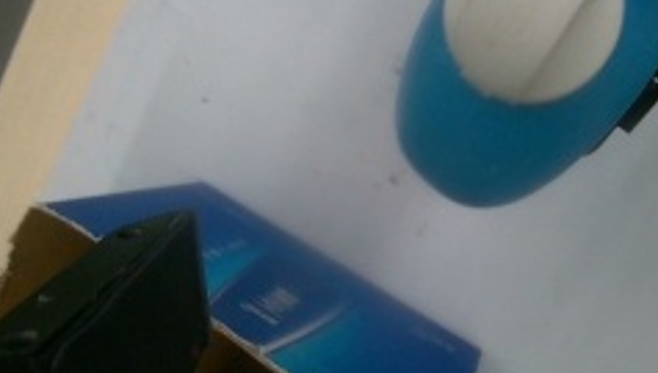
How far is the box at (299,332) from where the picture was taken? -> Around 12.9 inches
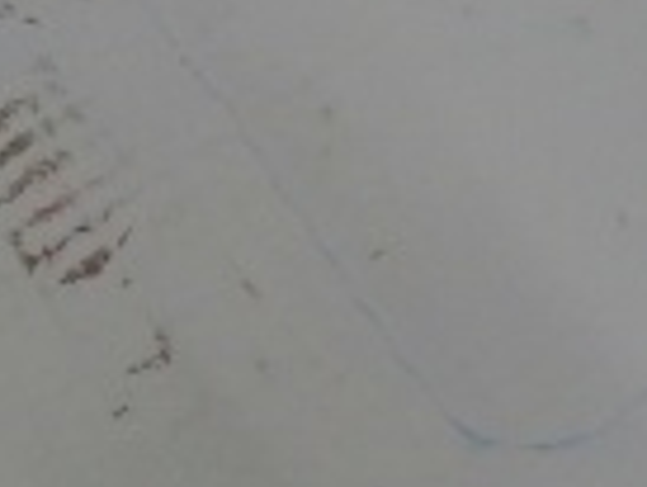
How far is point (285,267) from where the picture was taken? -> Around 12.0 inches
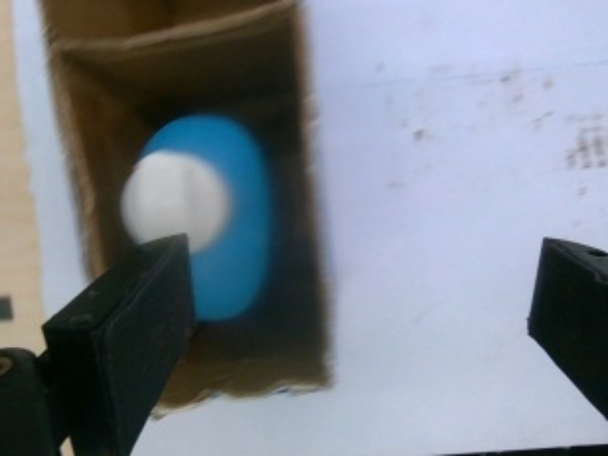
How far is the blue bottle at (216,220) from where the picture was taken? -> Around 5.8 inches
